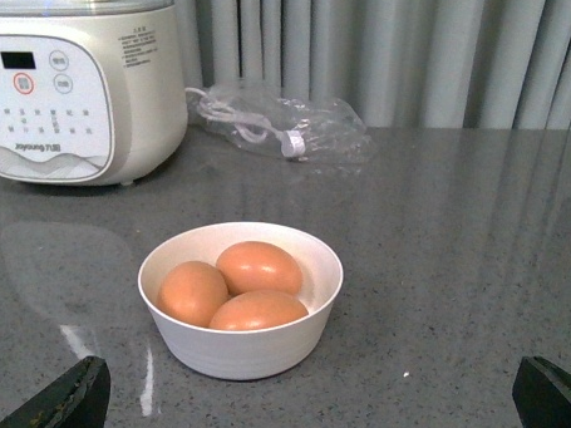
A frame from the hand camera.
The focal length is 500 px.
the white bowl at pixel x=259, y=353 sideways correction ... Left by 10 millimeters
the cream kitchen appliance at pixel x=67, y=70 horizontal side vs hand ... Left
TCP advance needed to reach the white bowl at pixel x=259, y=353 ... 122 millimeters
fingertips → the egg at pixel x=251, y=265 ... 211 millimeters
